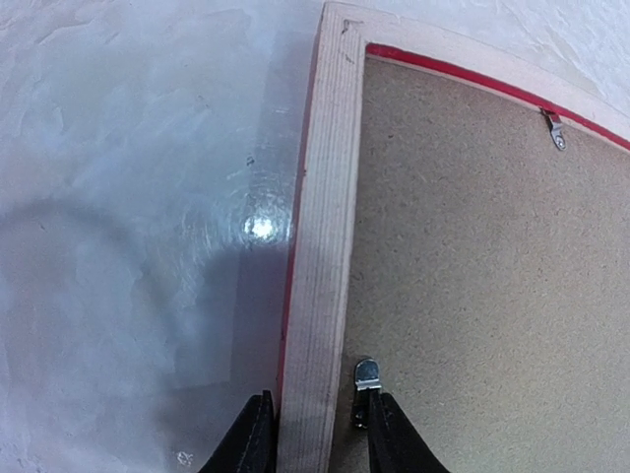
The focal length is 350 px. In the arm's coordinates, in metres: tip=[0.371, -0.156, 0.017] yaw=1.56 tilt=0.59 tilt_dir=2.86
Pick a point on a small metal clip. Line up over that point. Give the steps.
Small metal clip: at (552, 117)
Where the gripper would land: (320, 409)
Error right in the image ≈ 0.106 m
Error up in the image ≈ 0.103 m
Image right, in the arm's axes = (cos(yaw), sin(yaw)) = (cos(1.56), sin(1.56)) = (0.011, 1.000)
Image up, in the arm's axes = (-sin(yaw), cos(yaw)) = (-1.000, 0.011)
Move = error right * image right + error up * image up = 0.106 * (0.011, 1.000) + 0.103 * (-1.000, 0.011) = (-0.102, 0.107) m
New position = tip + move = (0.371, -0.156) + (-0.102, 0.107) = (0.269, -0.049) m
Length of the move = sqrt((-0.102)^2 + 0.107^2) = 0.148 m
Lined up to begin with (within 0.02 m)? 0.148 >= 0.02, so no
